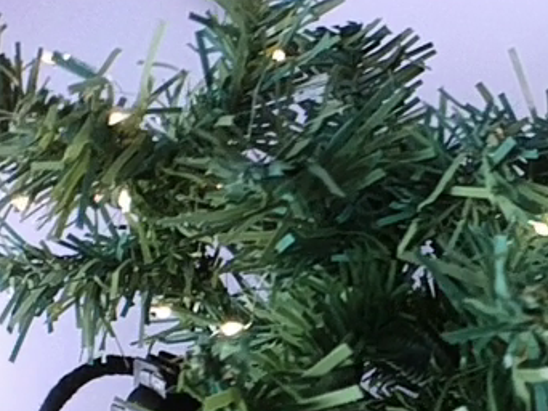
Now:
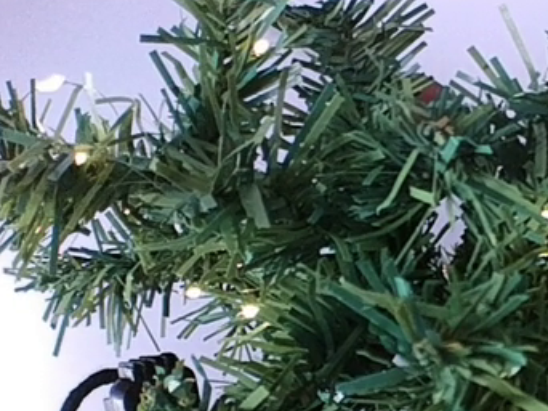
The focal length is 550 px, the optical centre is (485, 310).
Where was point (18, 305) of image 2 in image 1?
out of view
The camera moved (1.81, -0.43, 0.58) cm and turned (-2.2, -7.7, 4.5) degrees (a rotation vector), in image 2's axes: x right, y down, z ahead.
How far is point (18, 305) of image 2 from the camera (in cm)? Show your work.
Match in image 1: out of view, so can't triangulate
Depth by eye ≈ 48.4 cm
